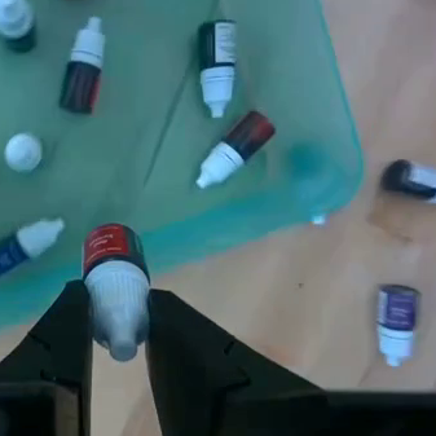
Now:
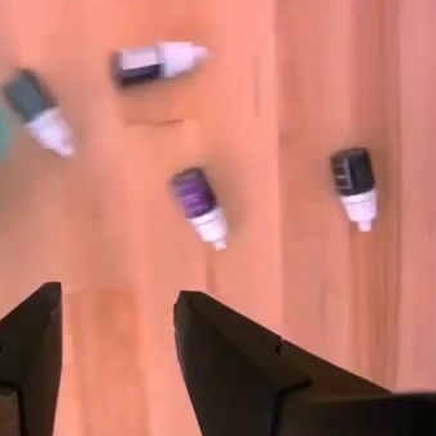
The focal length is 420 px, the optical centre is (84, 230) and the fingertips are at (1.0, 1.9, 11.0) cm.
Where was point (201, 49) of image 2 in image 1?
out of view
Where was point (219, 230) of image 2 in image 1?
[404, 351]
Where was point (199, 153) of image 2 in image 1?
[413, 275]
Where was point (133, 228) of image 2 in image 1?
[326, 309]
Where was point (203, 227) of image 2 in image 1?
[389, 340]
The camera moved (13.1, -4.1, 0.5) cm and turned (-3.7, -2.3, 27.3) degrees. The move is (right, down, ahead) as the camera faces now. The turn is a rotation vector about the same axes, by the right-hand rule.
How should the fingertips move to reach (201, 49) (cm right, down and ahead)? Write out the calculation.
Same point in image 1: out of view, so can't triangulate
Depth: about 21.8 cm
Right of the camera = (x - centre x) * depth / focal length = (201 - 84) * 21.8 / 420 = 6.1 cm
Down from the camera = (y - centre y) * depth / focal length = (49 - 230) * 21.8 / 420 = -9.4 cm
From the fingertips = (right, down, depth) - fingertips = (6.1, -9.4, 21.8) - (1.0, 1.9, 11.0) = (5.1, -11.3, 10.8) cm
Is that point where the fingertips would close? no
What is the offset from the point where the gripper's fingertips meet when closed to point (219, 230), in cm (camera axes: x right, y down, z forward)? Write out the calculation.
Same point in image 1: (404, 351)
Lens distortion: small
Without the rotation = (404, 351) rotated by (3.7, 2.3, -27.3) degrees = (444, 159)
Parallax in x = 444 - 219 = 225 px
Pixels from centre = 444 - 84 = 360 px
Depth = (focal length * move right - pixels from centre * move ahead) / parallax = (420 * 13.1 - 360 * 0.5) / 225 = (5502 - 180) / 225 = 5322 / 225 = 23.7 cm
Right of the camera = (x - centre x) * depth / focal length = (219 - 84) * 23.7 / 420 = 7.6 cm
Down from the camera = (y - centre y) * depth / focal length = (230 - 230) * 23.7 / 420 = 0.0 cm
From the fingertips = (right, down, depth) - fingertips = (7.6, 0.0, 23.7) - (1.0, 1.9, 11.0) = (6.6, -1.9, 12.7) cm
Is that point where the fingertips would close? no
